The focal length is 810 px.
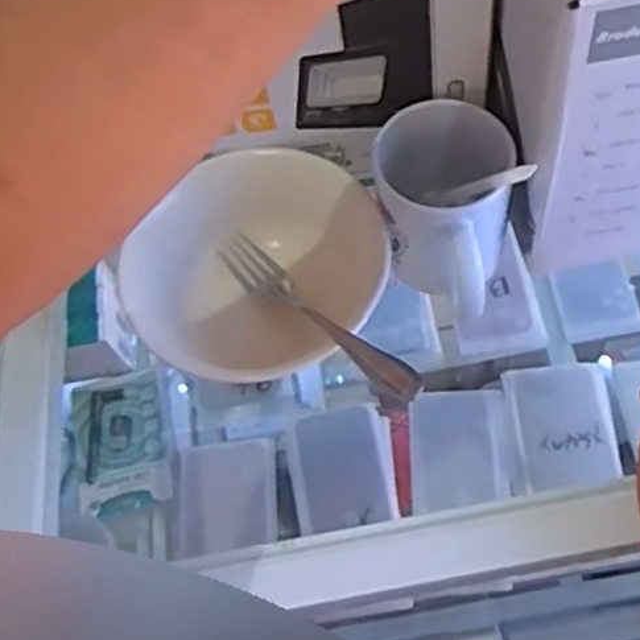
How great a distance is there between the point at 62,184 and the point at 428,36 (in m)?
0.264

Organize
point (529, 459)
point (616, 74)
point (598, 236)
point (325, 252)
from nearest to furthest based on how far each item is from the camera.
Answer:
point (616, 74)
point (598, 236)
point (325, 252)
point (529, 459)

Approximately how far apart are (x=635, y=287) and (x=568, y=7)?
0.499 meters

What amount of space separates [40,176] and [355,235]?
301 millimetres

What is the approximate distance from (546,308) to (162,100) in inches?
23.08

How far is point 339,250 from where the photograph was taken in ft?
1.745

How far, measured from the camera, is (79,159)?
0.819 feet

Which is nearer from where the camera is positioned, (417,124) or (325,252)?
(417,124)

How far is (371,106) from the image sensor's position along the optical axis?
487 mm

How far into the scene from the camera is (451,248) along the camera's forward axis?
0.454 m

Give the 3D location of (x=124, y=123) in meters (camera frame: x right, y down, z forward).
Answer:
(-0.059, -0.060, 0.251)

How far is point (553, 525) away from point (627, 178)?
19.7 centimetres

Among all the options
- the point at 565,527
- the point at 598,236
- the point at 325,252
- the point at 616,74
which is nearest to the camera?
the point at 616,74

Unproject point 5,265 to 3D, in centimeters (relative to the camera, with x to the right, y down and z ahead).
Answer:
(-9.5, -1.7, 25.9)

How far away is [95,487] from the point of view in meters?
0.746

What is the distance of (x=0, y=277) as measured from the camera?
261 mm

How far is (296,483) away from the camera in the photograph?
0.723 m

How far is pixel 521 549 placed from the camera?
44.0 centimetres

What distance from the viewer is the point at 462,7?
1.403ft

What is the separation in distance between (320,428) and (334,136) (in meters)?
0.309

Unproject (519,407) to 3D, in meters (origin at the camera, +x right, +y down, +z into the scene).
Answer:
(0.181, 0.078, 0.721)

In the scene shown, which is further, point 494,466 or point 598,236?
point 494,466

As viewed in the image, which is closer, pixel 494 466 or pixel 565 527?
pixel 565 527
